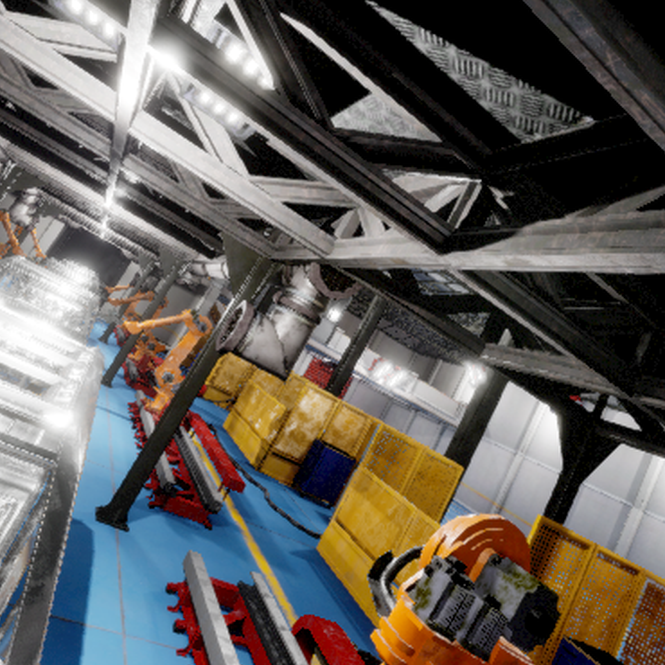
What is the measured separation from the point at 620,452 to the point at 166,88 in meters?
27.0

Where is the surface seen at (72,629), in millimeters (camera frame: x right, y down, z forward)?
(-1851, 2140, 4649)

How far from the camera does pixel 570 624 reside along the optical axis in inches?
263

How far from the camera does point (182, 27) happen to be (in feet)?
9.09

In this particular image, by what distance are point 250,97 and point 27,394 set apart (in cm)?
173

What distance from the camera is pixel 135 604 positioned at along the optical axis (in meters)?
5.41

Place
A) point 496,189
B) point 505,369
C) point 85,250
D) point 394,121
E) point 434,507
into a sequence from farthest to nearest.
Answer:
point 85,250
point 434,507
point 505,369
point 394,121
point 496,189

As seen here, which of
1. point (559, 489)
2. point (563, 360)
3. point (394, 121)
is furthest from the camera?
point (559, 489)

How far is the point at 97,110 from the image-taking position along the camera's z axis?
4.50m

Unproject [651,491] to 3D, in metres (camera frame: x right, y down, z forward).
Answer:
(13.94, 6.88, 24.20)

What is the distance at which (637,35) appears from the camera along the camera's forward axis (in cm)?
131

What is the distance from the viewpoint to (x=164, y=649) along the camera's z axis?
4961 mm

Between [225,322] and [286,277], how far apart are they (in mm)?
964

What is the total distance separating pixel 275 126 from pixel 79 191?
33.0 ft

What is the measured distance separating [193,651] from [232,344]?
8.54 feet

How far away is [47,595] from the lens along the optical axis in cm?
187

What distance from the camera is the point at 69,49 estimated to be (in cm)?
438

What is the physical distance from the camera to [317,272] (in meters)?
5.74

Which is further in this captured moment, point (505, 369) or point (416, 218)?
point (505, 369)

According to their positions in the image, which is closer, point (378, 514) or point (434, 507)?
point (378, 514)

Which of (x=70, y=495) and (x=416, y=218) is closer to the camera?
(x=70, y=495)

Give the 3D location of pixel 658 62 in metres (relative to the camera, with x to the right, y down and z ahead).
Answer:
(0.84, -0.70, 1.35)

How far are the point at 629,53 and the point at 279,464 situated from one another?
43.0ft
